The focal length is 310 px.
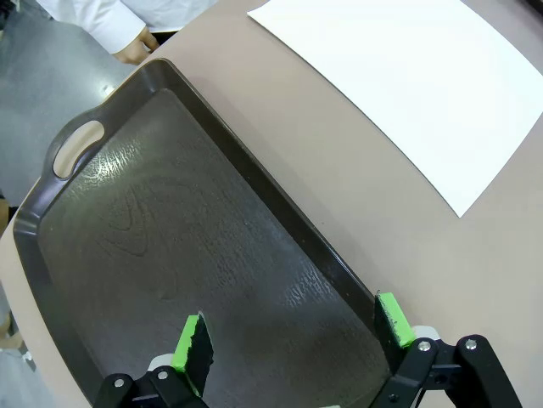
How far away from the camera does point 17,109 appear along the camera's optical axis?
1.570 m

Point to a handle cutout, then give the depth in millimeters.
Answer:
[79, 147], 295 millimeters

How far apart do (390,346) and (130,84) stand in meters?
0.319

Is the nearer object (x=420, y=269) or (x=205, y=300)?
(x=420, y=269)

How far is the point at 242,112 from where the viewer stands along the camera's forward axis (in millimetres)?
269

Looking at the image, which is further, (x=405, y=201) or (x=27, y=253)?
(x=27, y=253)

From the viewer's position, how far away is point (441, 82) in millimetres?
241

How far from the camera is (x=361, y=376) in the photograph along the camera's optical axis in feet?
0.694

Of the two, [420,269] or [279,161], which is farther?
[279,161]

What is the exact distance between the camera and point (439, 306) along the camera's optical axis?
214mm

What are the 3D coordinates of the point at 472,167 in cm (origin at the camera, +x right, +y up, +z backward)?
(17.6, 3.4, -22.5)

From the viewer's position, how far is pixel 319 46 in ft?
0.874

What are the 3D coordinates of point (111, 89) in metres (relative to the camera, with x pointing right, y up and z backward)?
(-0.833, 0.613, -1.386)

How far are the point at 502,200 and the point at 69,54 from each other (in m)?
2.250

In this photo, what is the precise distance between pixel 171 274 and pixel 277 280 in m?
0.091

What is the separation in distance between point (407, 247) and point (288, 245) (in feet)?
0.316

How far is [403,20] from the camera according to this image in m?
0.257

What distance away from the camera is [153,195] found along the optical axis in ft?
0.871
